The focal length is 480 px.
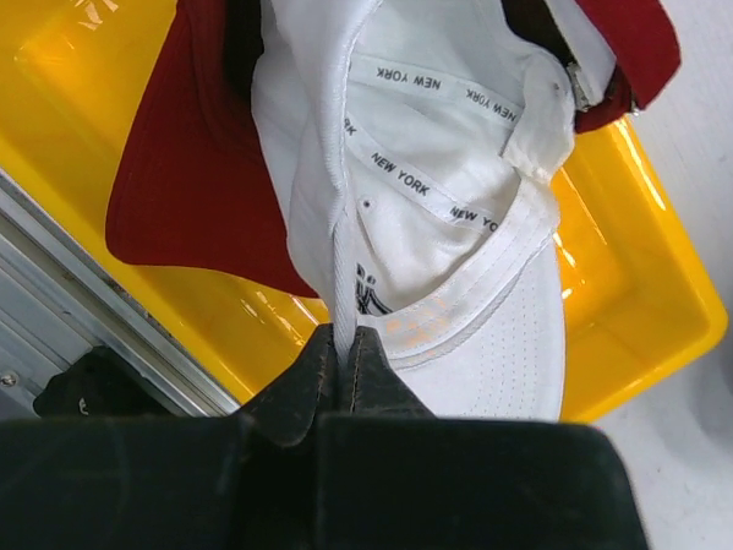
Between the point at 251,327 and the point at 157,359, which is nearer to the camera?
the point at 251,327

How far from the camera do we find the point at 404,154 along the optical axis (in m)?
0.245

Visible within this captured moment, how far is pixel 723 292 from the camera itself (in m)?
0.330

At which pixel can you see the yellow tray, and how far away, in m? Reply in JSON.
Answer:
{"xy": [646, 304], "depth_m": 0.308}

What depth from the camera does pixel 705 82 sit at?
284 mm

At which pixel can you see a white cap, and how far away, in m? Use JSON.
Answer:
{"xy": [512, 341], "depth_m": 0.237}

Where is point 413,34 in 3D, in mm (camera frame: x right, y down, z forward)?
(23, -119, 239)

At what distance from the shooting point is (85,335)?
322mm

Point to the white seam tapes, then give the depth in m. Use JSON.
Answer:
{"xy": [408, 181], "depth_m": 0.241}

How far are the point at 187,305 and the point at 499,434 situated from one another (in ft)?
0.816

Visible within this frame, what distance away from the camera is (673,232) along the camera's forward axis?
0.812ft

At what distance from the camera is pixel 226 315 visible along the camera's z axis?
28.3 cm

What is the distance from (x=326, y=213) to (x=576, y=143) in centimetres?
19.0

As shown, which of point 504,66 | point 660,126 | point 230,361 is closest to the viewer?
point 504,66

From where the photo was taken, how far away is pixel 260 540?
0.158 feet

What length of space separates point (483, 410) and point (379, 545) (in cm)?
21.6

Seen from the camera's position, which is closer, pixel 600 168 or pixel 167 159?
pixel 167 159

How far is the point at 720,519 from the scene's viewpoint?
1.314 feet

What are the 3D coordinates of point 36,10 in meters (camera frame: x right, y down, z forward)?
(-0.166, -0.133, 0.242)

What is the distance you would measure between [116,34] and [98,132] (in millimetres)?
53
